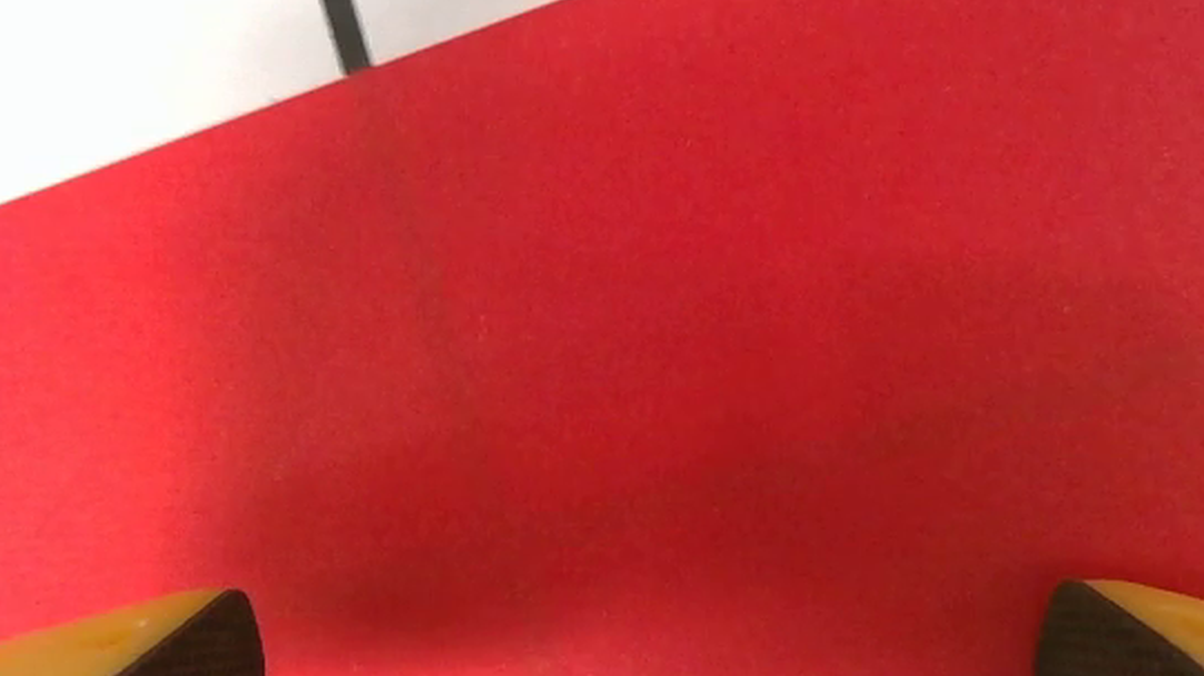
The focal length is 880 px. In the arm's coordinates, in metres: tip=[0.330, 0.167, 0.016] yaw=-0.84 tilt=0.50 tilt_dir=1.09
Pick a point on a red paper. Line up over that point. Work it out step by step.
Red paper: pixel (653, 374)
Where the gripper would land: (658, 611)
Error right in the picture: about 0.000 m
Error up in the picture: about 0.027 m
Picture right, in the arm's axes = (cos(yaw), sin(yaw)) = (cos(-0.84), sin(-0.84)) = (0.667, -0.745)
Picture up, in the arm's axes = (-sin(yaw), cos(yaw)) = (0.745, 0.667)
Move = error right * picture right + error up * picture up = 0.000 * (0.667, -0.745) + 0.027 * (0.745, 0.667) = (0.020, 0.018) m
Goal = tip + move = (0.330, 0.167) + (0.020, 0.018) = (0.350, 0.185) m
Length of the move = sqrt(0.020^2 + 0.018^2) = 0.027 m
Lined up before the move (within 0.02 m)? 0.027 >= 0.02, so no
